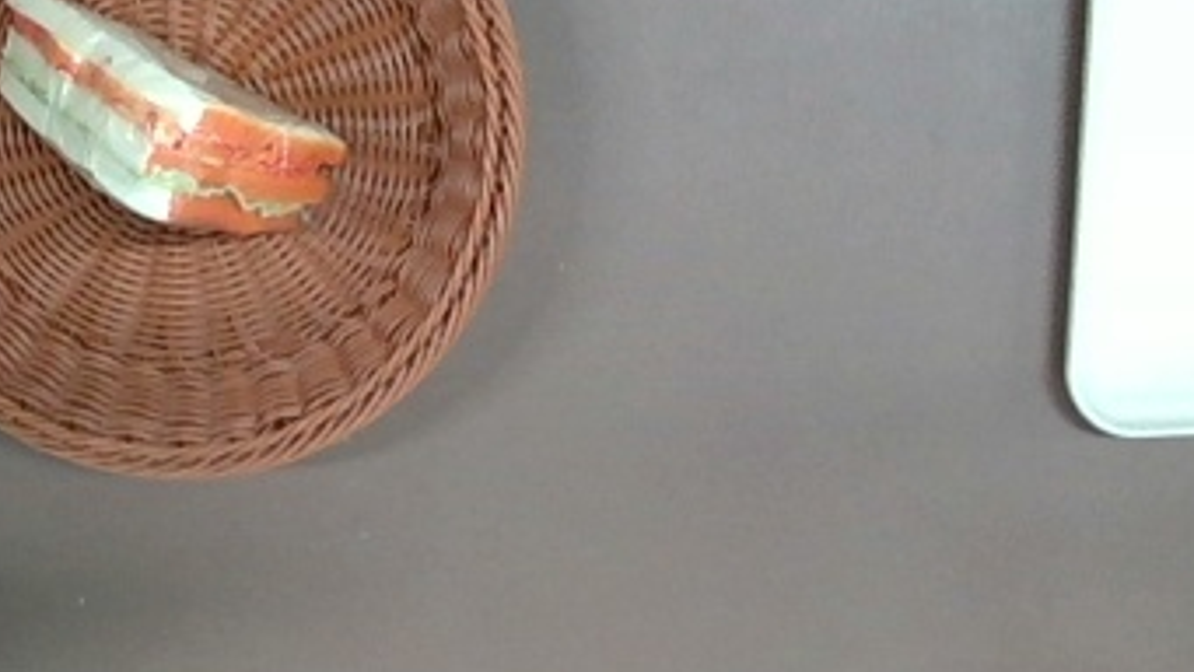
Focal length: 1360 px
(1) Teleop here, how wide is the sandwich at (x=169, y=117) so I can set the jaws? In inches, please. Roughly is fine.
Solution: 2
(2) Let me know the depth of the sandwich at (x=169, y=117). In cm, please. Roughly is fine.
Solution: 48
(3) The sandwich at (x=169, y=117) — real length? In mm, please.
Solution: 140
